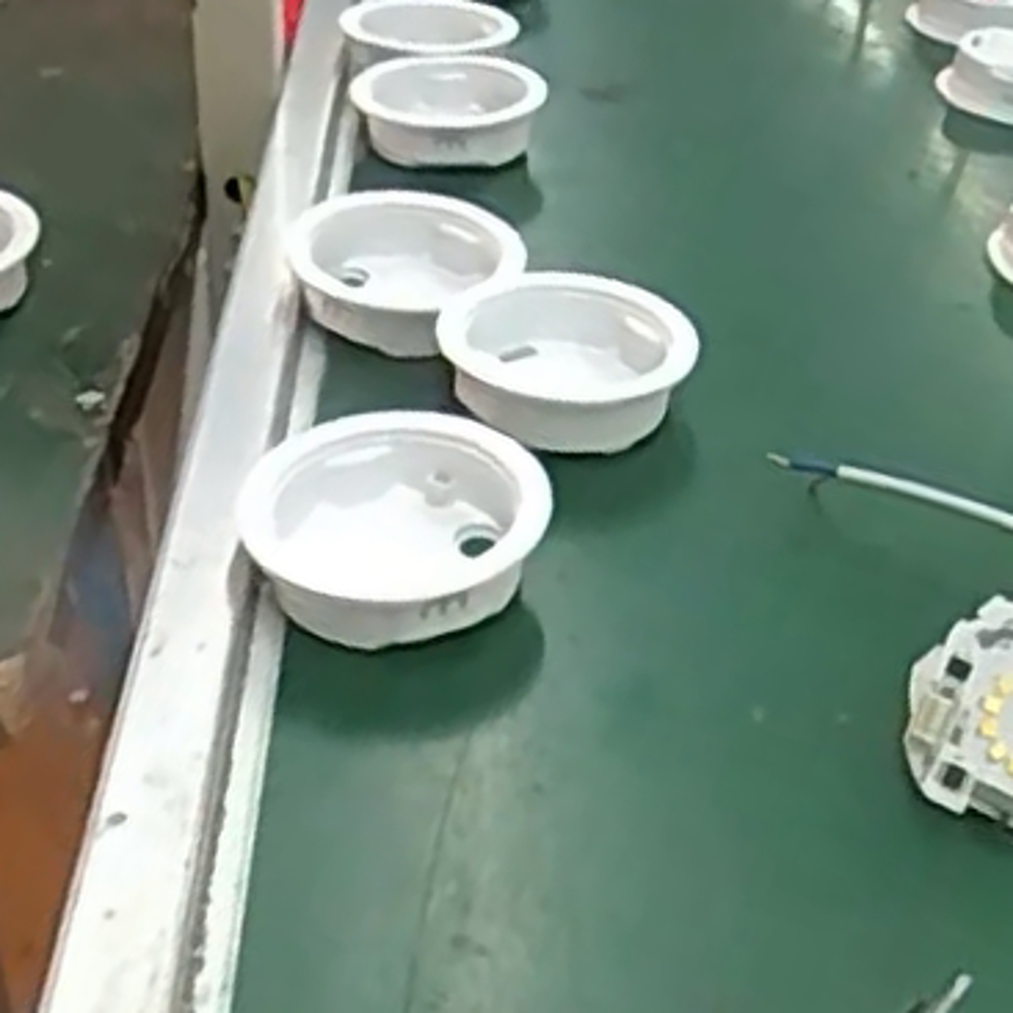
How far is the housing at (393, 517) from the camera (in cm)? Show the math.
Edge pixels: (235, 521), (551, 521)
Physical size ~ 7.8 cm
Apparent size = 551 - 235 = 316 px
Focal length ~ 1600 px
Distance = focal length * physical size / apparent size = 1600 * 7.8 / 316 = 39.5 cm
